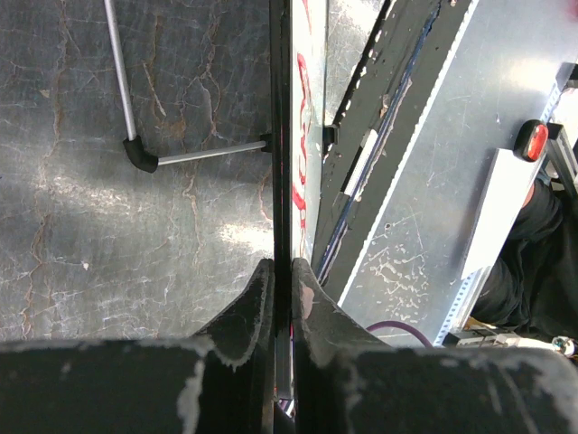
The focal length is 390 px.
Prompt: Report the depth value at pixel (129,257).
Response: 10.5 in

Prompt: What's the range from the camera to pixel (223,210)?
Response: 12.0 in

Prompt: What's the range from the camera to pixel (262,298)?
Response: 4.0 in

Prompt: Tell me how much more distant pixel (159,226) is than pixel (50,258).
Response: 1.6 in

